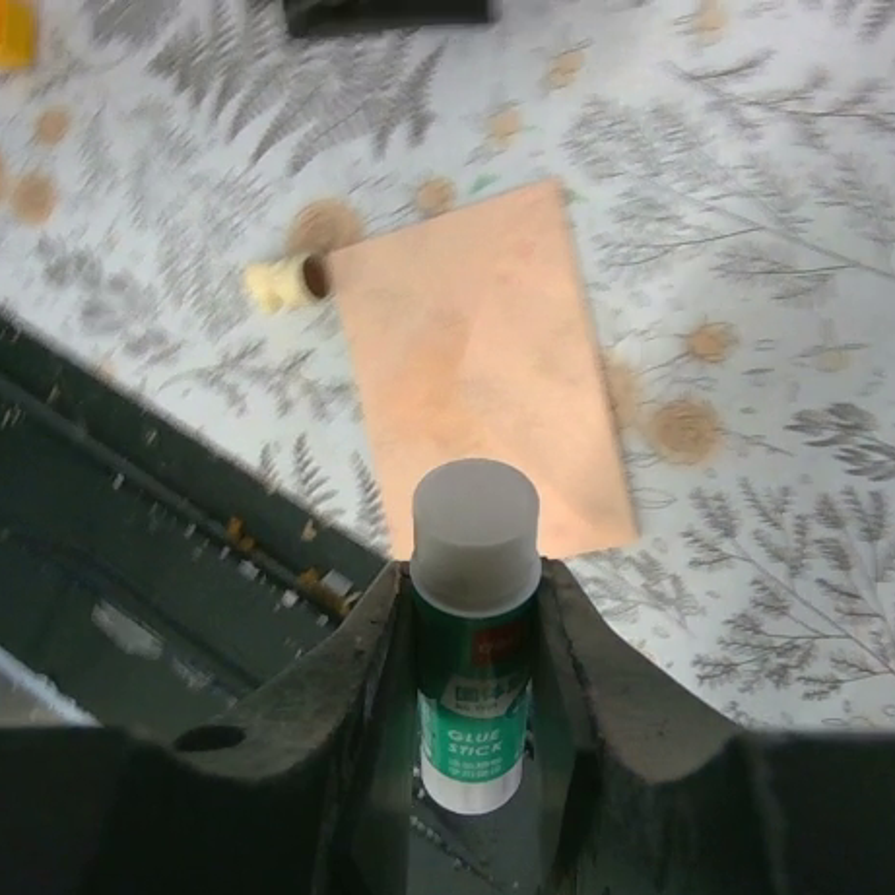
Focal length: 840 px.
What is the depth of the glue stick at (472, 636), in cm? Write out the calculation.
Physical size ≈ 1.4 cm
Edge pixels: (418, 636), (532, 636)
Size in pixels = 532 - 418 = 114 px
Distance from the camera = focal length · physical size / size in pixels = 840 · 1.4 / 114 = 10.3 cm
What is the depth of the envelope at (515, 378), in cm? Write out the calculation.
Physical size ≈ 11.1 cm
Edge pixels: (364, 413), (599, 360)
Size in pixels = √((599 - 364)² + (413 - 360)²) = 241 px
Distance from the camera = focal length · physical size / size in pixels = 840 · 11.1 / 241 = 38.7 cm
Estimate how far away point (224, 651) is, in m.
0.415
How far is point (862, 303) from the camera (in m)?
0.332
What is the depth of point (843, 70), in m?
0.331
